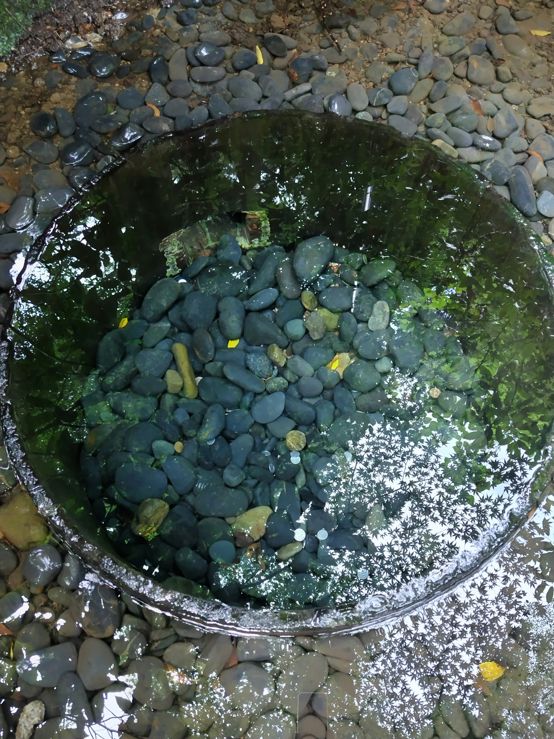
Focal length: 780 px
Tell me the width of the pile of pebbles at x=256, y=420 in the real world. (Unit: metres) Answer in JSON.
=> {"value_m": 0.78}
Looking at this picture, how long is the smooth river stone at x=301, y=681? (Unit: metres) Answer in JSON.
=> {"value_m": 0.10}
What is the maximum extent of the flat oval stone at x=48, y=664? (Unit: metres) Answer in JSON.
=> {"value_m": 0.10}
For my lab report, what is the width of the flat oval stone at x=48, y=664? (Unit: metres) Answer in JSON.
=> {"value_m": 0.06}
Quick one: depth of the flat oval stone at x=48, y=664? (Unit: metres) Answer in JSON.
=> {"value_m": 1.27}
